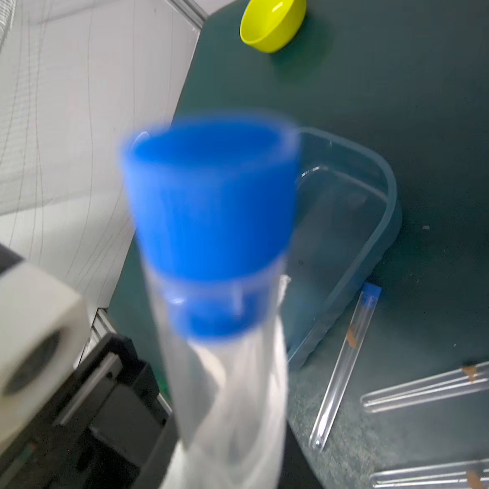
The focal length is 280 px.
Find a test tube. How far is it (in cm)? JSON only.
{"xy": [366, 304], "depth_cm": 27.4}
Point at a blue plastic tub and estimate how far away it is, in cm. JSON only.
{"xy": [349, 208], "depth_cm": 31.0}
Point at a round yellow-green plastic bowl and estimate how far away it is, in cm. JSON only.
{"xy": [268, 35], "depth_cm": 43.5}
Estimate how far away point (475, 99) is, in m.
0.256
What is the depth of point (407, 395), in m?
0.235
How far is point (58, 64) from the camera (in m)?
0.553
